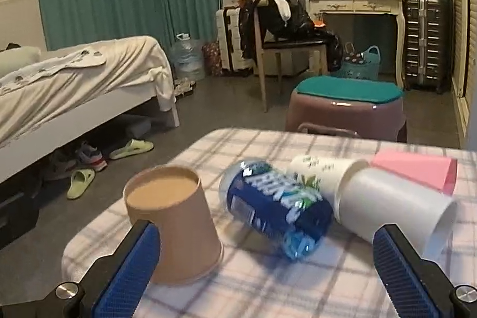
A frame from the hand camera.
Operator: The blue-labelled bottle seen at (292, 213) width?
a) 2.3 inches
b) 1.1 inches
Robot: a)
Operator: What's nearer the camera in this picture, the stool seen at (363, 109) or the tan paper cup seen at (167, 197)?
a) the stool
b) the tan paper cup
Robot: b)
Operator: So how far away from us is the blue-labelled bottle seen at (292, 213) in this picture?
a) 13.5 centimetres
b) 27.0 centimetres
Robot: b)
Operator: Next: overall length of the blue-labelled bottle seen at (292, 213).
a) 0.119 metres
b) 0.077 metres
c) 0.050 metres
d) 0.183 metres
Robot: a)
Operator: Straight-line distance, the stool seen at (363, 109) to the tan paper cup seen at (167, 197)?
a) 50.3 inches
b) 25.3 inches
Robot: b)
